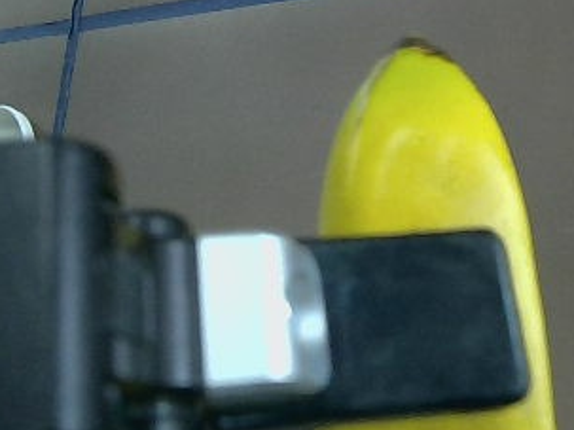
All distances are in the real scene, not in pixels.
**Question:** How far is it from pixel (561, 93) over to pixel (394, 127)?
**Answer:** About 248 mm.

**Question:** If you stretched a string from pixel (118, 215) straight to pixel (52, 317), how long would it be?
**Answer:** About 14 mm.

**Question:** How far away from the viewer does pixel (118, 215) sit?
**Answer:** About 93 mm.

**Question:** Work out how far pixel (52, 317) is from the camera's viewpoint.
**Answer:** About 83 mm.

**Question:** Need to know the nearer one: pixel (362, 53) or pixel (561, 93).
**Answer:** Pixel (561, 93).

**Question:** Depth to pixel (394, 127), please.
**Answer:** About 129 mm.

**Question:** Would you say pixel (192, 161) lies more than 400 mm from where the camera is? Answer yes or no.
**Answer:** Yes.

